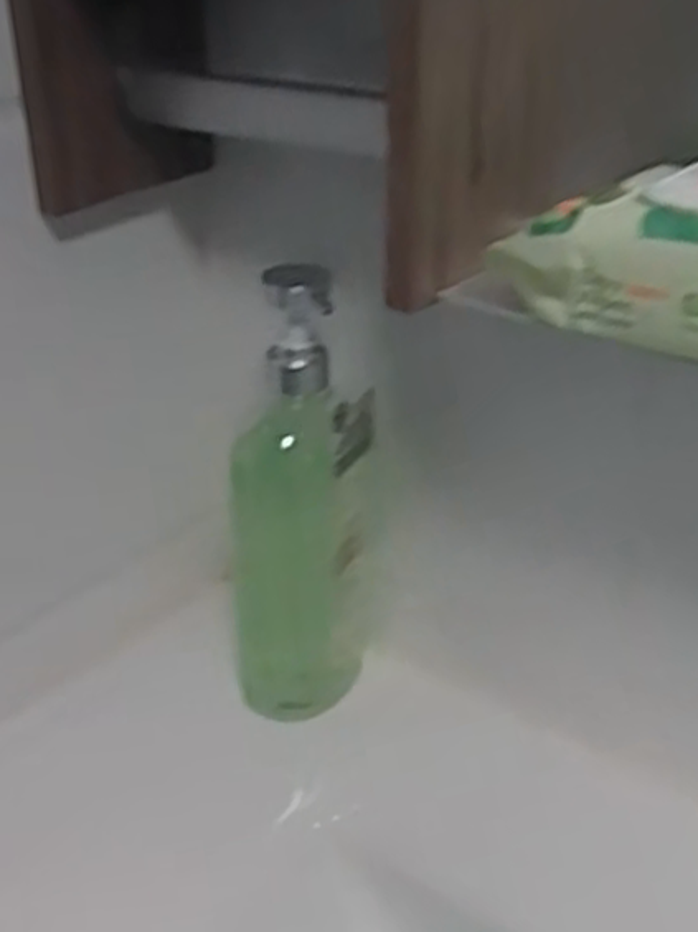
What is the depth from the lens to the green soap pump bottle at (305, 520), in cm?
69.0
